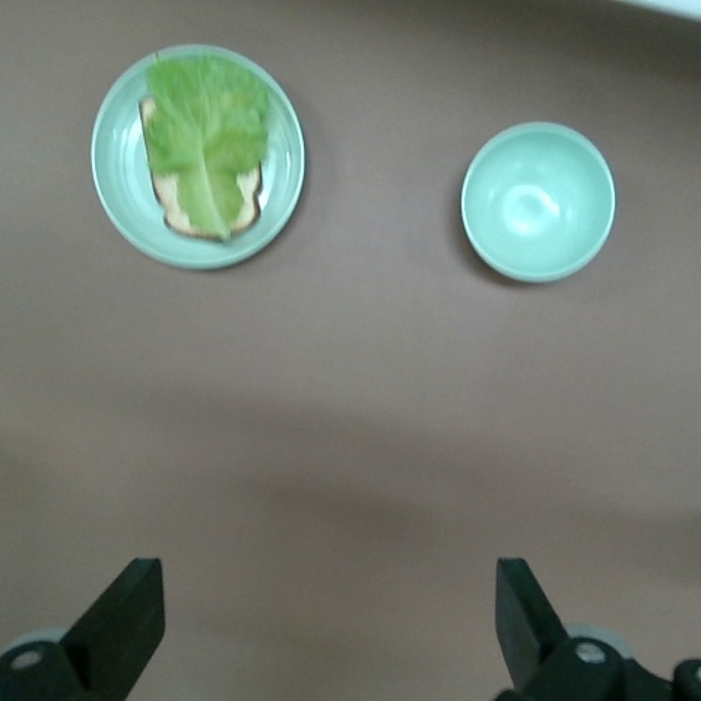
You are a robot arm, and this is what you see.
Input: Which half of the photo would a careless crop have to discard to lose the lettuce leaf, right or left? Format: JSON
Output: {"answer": "left"}
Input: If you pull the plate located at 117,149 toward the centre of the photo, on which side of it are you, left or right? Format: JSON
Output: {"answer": "right"}
